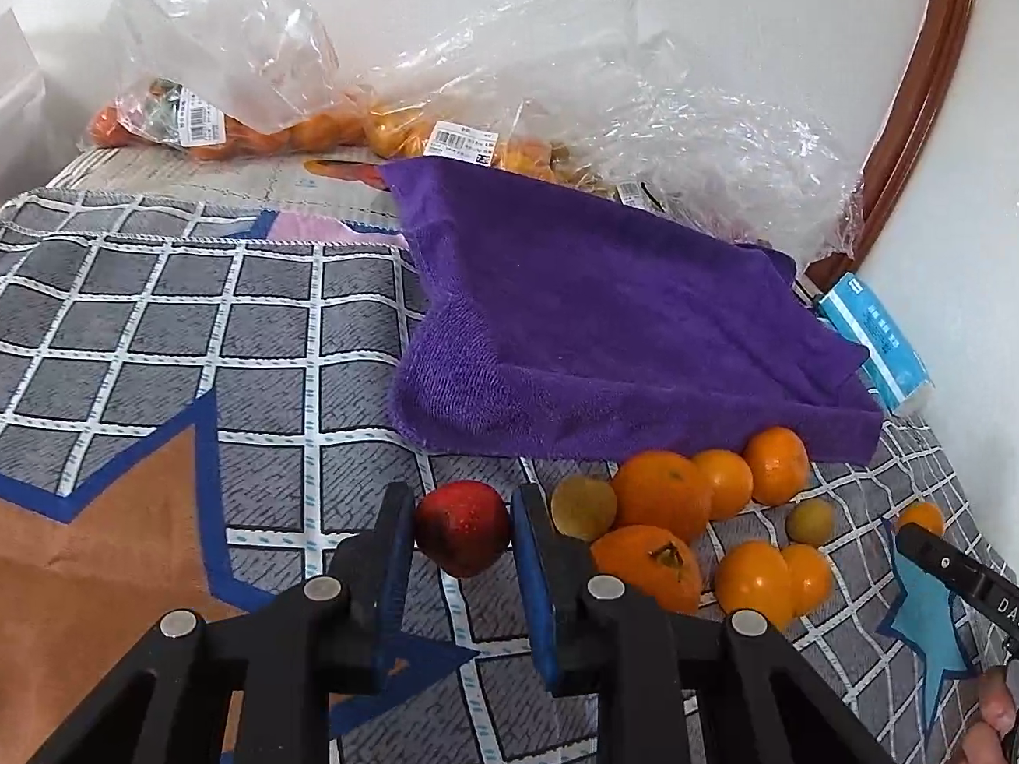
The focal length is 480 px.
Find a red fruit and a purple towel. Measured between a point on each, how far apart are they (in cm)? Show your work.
Red fruit: pixel (464, 526), depth ≈ 10.9 cm
Purple towel: pixel (610, 311), depth ≈ 28.2 cm
Offset across the image ≈ 11.8 cm
Depth offset = 28.2 − 10.9 = 17.3 cm
Total distance = √(offset across the image² + depth offset²) = √(11.8² + 17.3²) = 20.9 cm
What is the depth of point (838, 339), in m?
0.301
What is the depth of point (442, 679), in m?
0.114
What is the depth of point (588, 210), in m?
0.333
